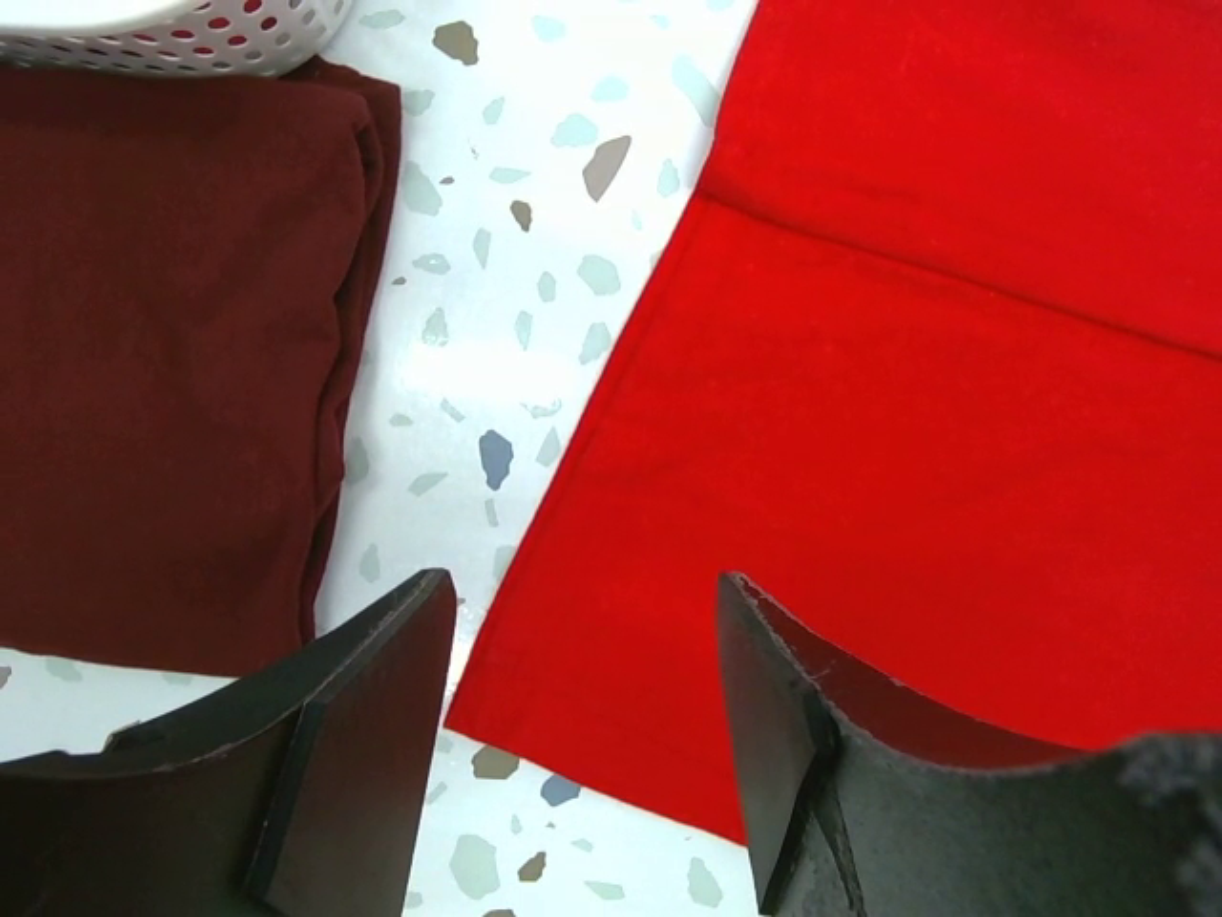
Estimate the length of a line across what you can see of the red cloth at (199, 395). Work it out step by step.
True size: about 20.7 cm
Edge pixels: (199, 81), (199, 669)
Apparent size = 669 - 81 = 588 px
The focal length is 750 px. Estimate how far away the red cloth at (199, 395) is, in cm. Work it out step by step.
Distance = focal length * true size / apparent size = 750 * 20.7 / 588 = 26.4 cm
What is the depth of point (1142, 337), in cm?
27.7
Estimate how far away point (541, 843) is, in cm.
27.7
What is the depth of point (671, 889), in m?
0.28
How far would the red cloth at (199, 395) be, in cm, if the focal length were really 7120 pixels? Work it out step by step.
Distance = focal length * true size / apparent size = 7120 * 20.7 / 588 = 250.7 cm
